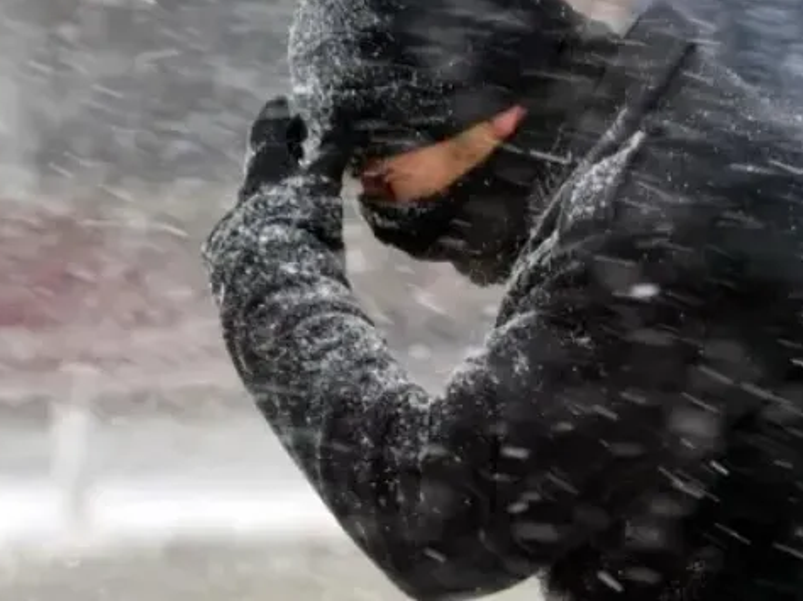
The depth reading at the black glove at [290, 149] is 5ft.
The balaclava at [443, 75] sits 5ft from the camera.
